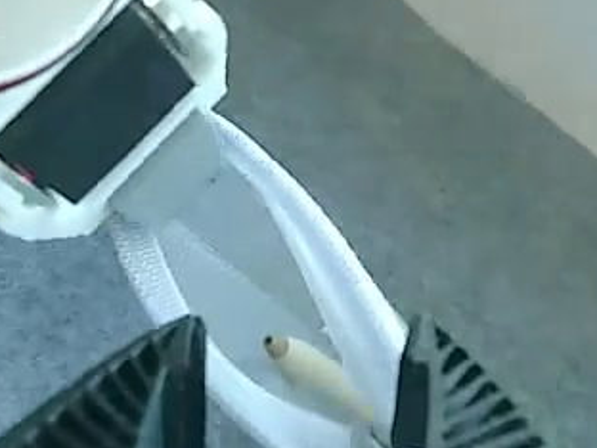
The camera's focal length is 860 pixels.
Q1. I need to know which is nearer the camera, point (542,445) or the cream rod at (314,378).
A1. Point (542,445).

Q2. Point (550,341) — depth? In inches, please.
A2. 17.0 inches.

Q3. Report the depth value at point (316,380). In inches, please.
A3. 7.5 inches.

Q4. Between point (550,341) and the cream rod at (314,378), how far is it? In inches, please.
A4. 10.6 inches.

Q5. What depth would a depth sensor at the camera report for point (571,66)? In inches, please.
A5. 23.3 inches.

